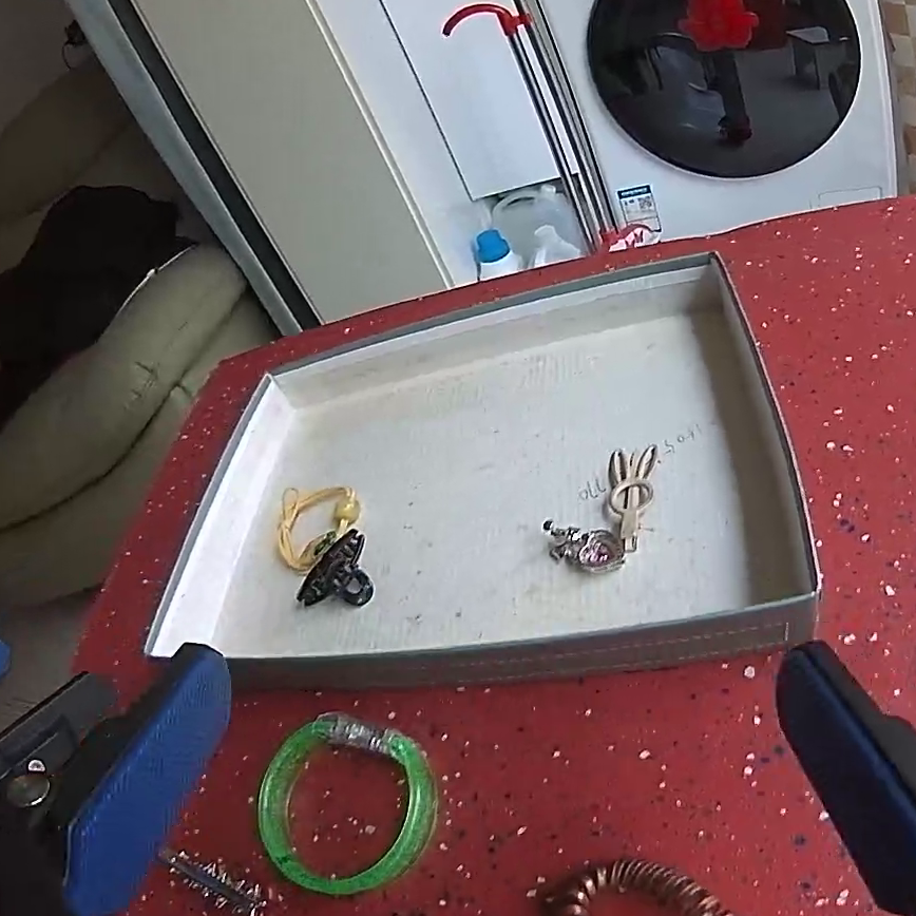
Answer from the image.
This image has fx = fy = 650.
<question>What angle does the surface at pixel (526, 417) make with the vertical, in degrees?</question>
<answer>88°</answer>
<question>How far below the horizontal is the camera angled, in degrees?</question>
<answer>40°</answer>
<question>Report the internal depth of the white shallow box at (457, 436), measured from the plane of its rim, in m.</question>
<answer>0.032 m</answer>
